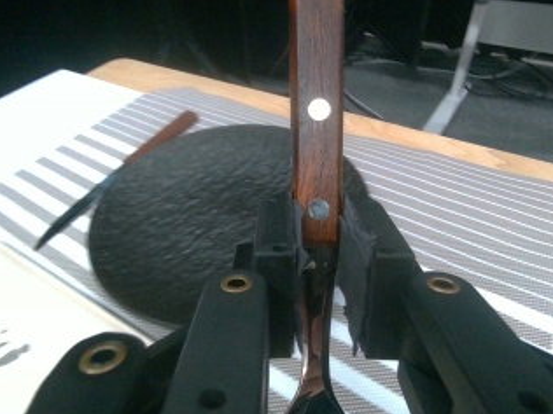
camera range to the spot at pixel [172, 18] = 136.6 centimetres
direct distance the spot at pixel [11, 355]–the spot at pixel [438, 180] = 33.8 centimetres
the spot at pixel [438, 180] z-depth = 32.8 centimetres
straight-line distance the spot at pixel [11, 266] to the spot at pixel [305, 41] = 29.4 centimetres
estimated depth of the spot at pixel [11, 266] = 28.1 centimetres
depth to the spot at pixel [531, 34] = 130.6 centimetres
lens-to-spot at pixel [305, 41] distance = 8.4 centimetres
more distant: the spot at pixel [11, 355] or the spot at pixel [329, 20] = The spot at pixel [11, 355]
